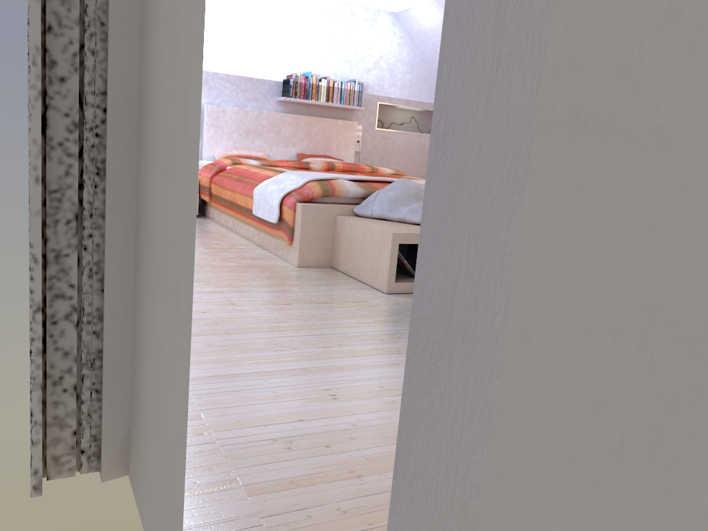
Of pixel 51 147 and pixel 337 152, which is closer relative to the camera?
pixel 51 147

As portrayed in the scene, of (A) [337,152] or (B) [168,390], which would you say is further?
(A) [337,152]

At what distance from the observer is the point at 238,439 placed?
1402 millimetres

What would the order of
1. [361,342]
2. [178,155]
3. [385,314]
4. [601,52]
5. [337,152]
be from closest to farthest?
[601,52]
[178,155]
[361,342]
[385,314]
[337,152]

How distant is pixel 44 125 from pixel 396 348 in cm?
141

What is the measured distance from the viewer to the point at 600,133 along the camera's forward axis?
76 centimetres

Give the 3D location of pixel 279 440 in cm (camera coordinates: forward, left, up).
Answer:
(141, 17, -40)

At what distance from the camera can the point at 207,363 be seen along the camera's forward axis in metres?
1.86

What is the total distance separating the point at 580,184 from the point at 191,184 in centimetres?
48

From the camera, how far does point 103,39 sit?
108 centimetres

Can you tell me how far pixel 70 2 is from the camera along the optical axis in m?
1.04

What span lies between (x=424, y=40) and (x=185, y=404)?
650cm

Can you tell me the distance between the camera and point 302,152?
6.44 meters

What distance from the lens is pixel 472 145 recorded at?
0.82m

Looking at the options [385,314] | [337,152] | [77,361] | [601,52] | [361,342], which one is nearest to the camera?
[601,52]

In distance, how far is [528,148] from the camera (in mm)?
723

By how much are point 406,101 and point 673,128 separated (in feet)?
21.0

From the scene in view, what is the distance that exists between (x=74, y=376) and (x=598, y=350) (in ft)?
3.05

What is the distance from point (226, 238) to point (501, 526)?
3658mm

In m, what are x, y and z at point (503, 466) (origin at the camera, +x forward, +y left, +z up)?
(0.80, -0.20, -0.26)

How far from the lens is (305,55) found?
6349mm

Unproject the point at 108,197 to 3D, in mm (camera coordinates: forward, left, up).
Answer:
(1102, 442, 122)

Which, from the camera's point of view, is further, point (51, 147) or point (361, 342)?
point (361, 342)
